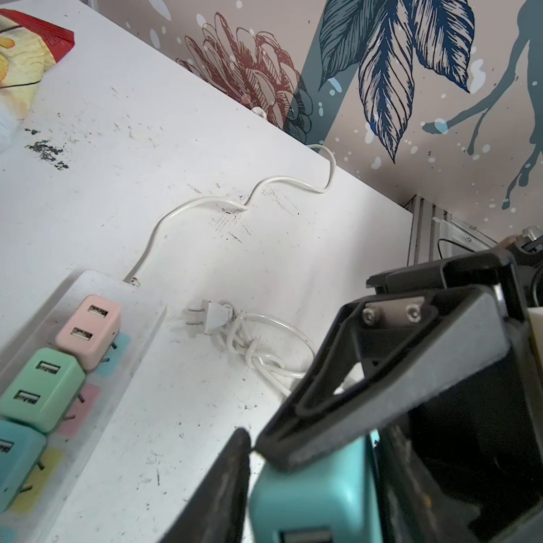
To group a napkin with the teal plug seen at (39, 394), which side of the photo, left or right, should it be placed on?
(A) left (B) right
(A)
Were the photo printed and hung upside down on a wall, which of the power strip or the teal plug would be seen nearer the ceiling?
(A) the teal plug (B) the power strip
(B)
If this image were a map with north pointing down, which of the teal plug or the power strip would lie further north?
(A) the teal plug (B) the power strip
(B)
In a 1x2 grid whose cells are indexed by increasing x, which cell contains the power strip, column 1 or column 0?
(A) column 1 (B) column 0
(B)
